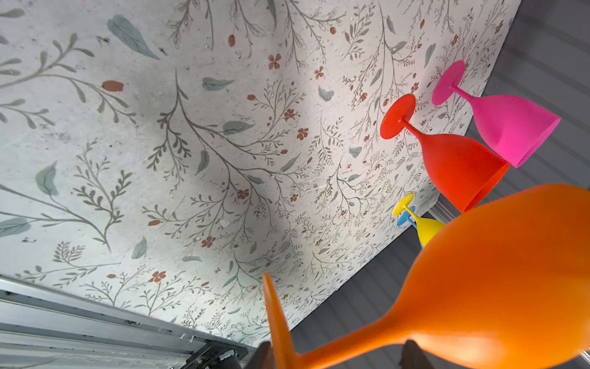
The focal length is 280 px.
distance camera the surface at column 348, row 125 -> approximately 37.4 cm
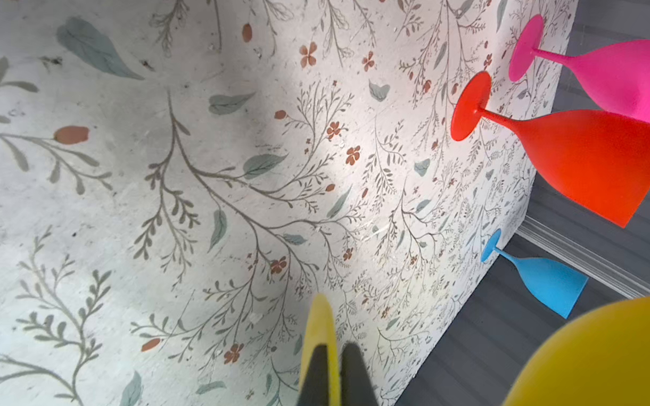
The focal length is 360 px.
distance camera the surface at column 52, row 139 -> approximately 13.8 cm
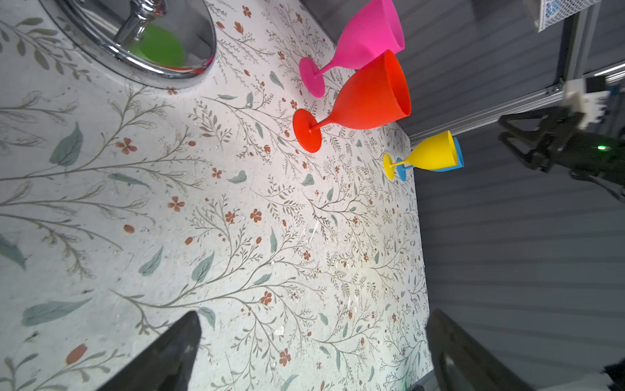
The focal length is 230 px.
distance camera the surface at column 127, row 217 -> approximately 19.6 cm
